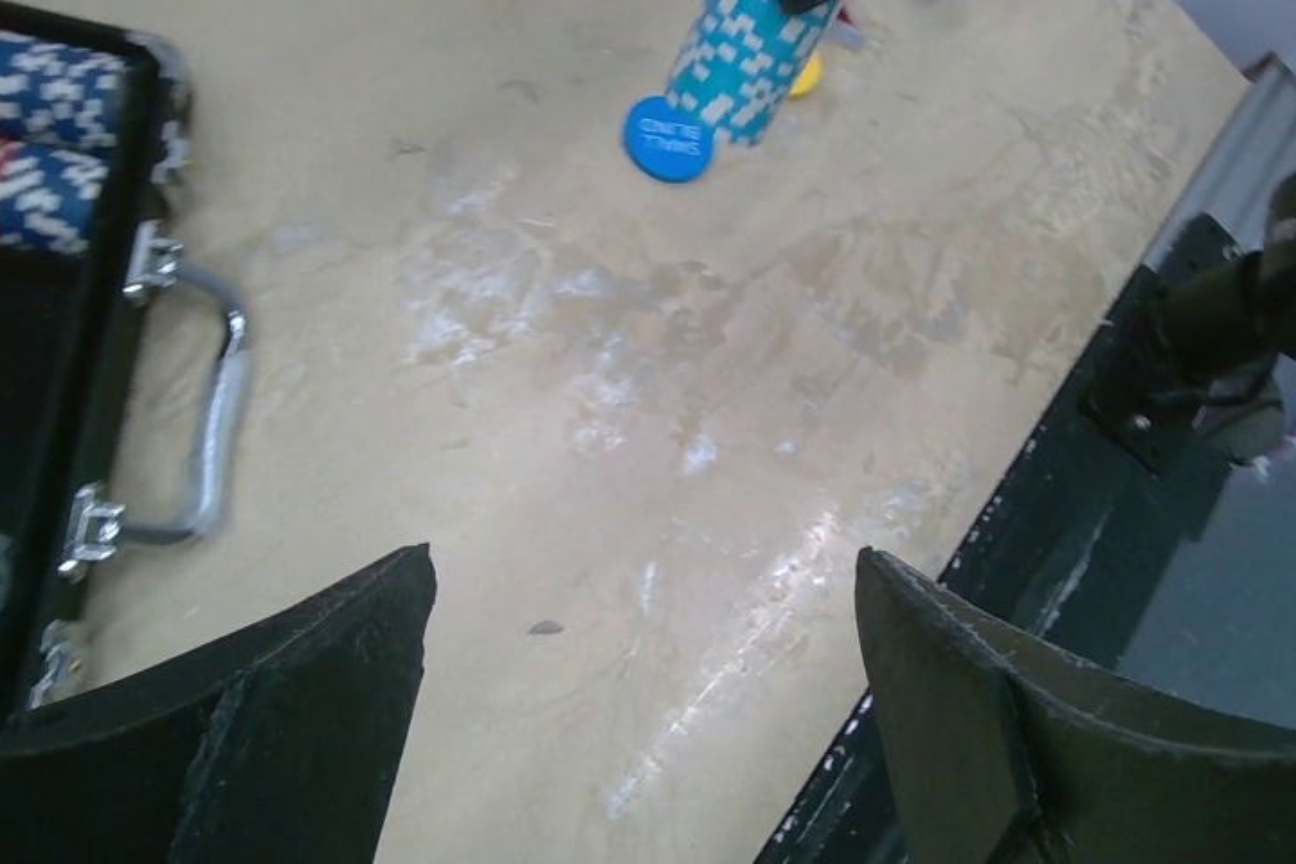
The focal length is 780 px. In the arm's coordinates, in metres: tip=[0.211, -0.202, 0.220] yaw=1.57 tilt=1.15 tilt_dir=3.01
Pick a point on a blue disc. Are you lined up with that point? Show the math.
Blue disc: at (670, 143)
Going straight down, the gripper lands at: (526, 623)
Error right in the picture ≈ 0.058 m
Error up in the picture ≈ 0.251 m
Picture right, in the arm's axes = (cos(yaw), sin(yaw)) = (cos(1.57), sin(1.57)) = (0.001, 1.000)
Picture up, in the arm's axes = (-sin(yaw), cos(yaw)) = (-1.000, 0.001)
Move = error right · picture right + error up · picture up = 0.058 · (0.001, 1.000) + 0.251 · (-1.000, 0.001) = (-0.251, 0.058) m
New position = tip + move = (0.211, -0.202) + (-0.251, 0.058) = (-0.040, -0.144) m
Distance to move = √((-0.251)² + 0.058²) = 0.258 m
Lined up (within 0.02 m)? 0.258 ≥ 0.02, so no
